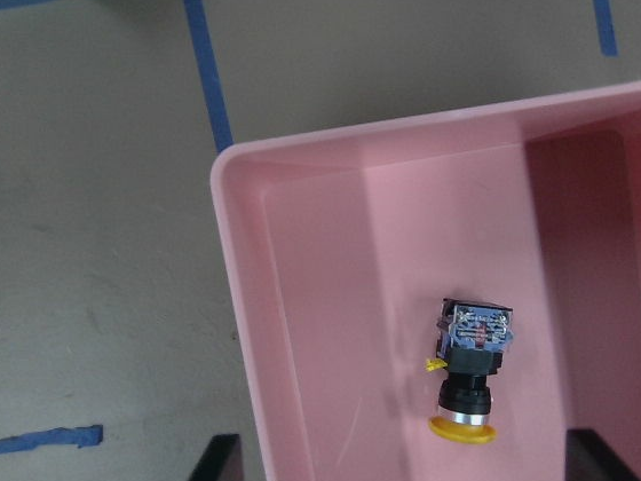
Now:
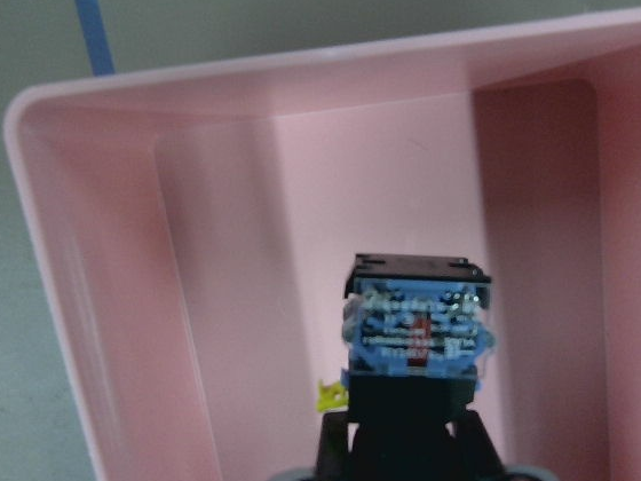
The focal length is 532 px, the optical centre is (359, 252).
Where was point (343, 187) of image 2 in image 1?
[422, 223]
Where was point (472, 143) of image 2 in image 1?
[526, 184]
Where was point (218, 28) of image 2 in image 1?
[319, 97]
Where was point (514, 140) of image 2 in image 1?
[560, 181]
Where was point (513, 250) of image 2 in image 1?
[564, 272]
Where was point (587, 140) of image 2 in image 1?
[619, 179]
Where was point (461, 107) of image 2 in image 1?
[516, 155]
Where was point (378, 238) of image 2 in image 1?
[451, 265]
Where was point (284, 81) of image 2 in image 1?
[408, 137]
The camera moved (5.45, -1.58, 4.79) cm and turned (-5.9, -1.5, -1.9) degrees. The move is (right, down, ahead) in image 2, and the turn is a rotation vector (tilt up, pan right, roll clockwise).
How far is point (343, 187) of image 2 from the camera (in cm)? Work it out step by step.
Match in image 1: (422, 223)
Lens distortion: small
Corrected for the turn = (422, 223) rotated by (5.9, 1.5, 1.9) degrees = (439, 170)
Shift in x = 439 - 343 = 96 px
Pixels from centre = 439 - 359 = 80 px
Depth = (focal length * move right - pixels from centre * move ahead) / shift = (532 * 5.45 - 80 * 4.79) / 96 = (2899.4 - 383.2) / 96 = 2516.2 / 96 = 26.2 cm
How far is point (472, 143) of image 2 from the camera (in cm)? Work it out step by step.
Match in image 1: (526, 184)
Lens distortion: small
Corrected for the turn = (526, 184) rotated by (5.9, 1.5, 1.9) degrees = (548, 133)
Shift in x = 548 - 472 = 76 px
Pixels from centre = 548 - 359 = 189 px
Depth = (focal length * move right - pixels from centre * move ahead) / shift = (532 * 5.45 - 189 * 4.79) / 76 = (2899.4 - 905.31) / 76 = 1994.09 / 76 = 26.2 cm
